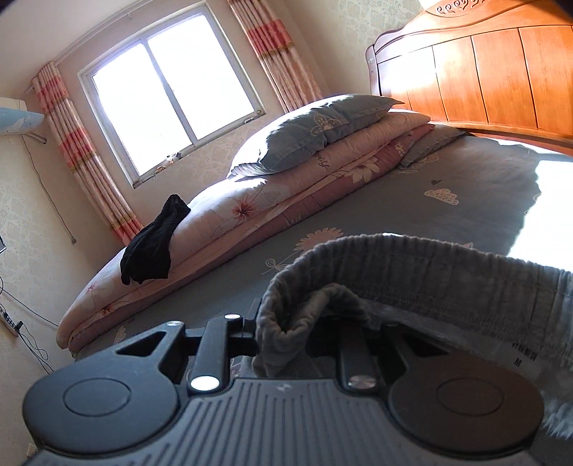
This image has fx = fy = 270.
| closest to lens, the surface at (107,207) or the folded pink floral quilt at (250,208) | folded pink floral quilt at (250,208) |
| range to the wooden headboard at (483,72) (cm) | 68.7 |
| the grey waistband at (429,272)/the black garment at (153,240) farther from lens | black garment |
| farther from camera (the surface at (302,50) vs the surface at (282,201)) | surface at (302,50) |
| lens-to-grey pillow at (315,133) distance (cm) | 86.6 |
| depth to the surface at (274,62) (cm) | 196.8 |
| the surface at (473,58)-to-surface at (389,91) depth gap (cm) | 66.8 |
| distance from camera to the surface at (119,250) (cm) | 222.8 |
